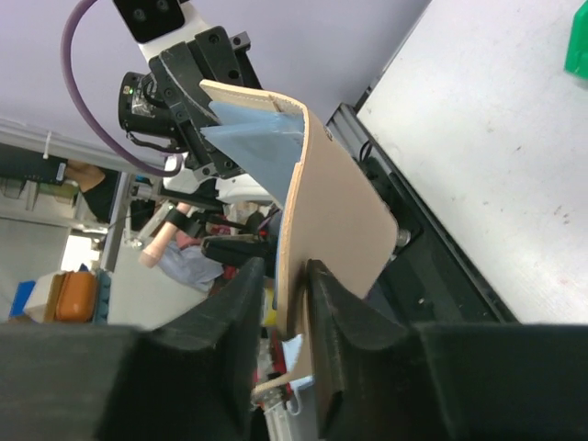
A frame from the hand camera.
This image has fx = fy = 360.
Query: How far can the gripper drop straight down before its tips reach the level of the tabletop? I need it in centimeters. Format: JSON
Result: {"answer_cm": 39.1}
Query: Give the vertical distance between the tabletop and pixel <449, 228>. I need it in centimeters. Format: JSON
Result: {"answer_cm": 0.0}
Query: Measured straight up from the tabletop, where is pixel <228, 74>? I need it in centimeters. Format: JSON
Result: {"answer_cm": 39.4}
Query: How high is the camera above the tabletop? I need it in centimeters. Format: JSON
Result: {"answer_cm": 47.1}
